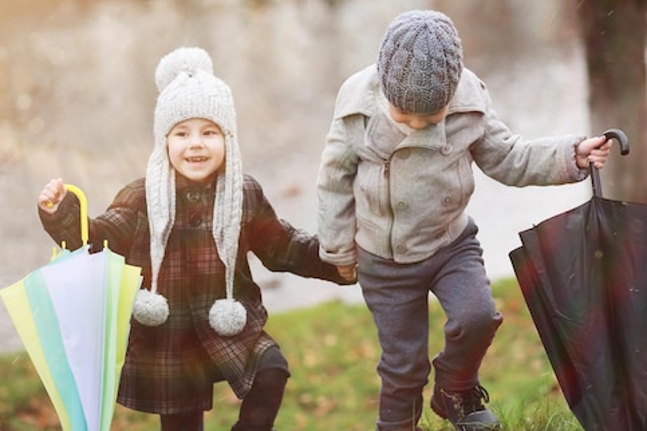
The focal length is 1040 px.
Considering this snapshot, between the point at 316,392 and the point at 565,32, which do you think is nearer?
the point at 316,392

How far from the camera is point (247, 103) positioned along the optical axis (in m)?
13.1

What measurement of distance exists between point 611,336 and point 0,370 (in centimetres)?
434

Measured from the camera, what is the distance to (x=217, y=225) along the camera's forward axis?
11.3 feet

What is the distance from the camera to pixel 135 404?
11.4 ft

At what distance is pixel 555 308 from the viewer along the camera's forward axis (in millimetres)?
3238

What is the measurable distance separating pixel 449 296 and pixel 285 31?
12377 millimetres

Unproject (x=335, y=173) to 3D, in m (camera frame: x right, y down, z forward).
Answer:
(0.04, -0.14, 3.46)

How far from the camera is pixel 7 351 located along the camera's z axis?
7.08m

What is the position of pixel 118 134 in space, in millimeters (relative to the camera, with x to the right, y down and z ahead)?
(-2283, -902, 11505)

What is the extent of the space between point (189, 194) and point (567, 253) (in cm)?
124

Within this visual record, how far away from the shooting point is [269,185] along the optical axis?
10501mm

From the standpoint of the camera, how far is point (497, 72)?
1372 centimetres

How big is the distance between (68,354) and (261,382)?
69cm

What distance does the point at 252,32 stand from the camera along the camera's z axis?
15050 millimetres

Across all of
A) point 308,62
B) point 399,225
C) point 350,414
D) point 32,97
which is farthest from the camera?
point 308,62

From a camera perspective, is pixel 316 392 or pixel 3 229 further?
pixel 3 229

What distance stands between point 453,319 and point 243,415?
0.80m

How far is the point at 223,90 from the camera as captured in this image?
11.4ft

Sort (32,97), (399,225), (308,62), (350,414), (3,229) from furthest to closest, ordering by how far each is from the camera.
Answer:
(308,62) > (32,97) > (3,229) > (350,414) > (399,225)

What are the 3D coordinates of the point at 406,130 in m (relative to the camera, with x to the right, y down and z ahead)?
(0.27, -0.27, 3.33)

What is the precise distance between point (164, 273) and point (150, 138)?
809 cm

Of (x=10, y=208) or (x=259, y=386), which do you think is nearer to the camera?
(x=259, y=386)
